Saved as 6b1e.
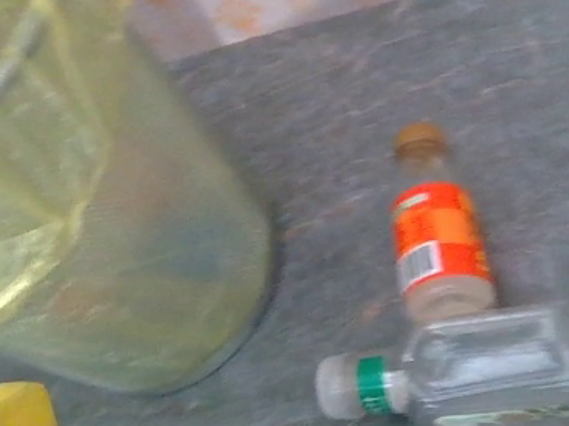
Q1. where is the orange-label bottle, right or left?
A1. right

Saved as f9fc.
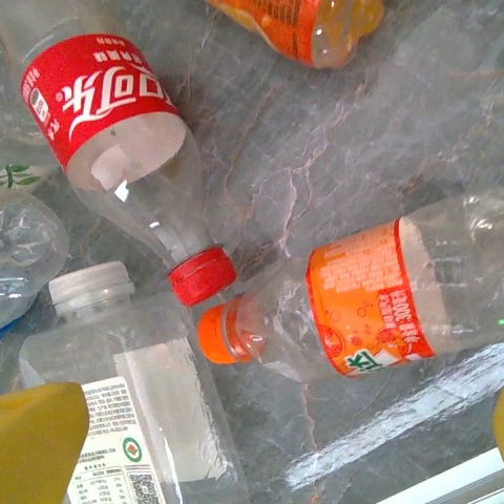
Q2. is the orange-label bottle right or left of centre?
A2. right

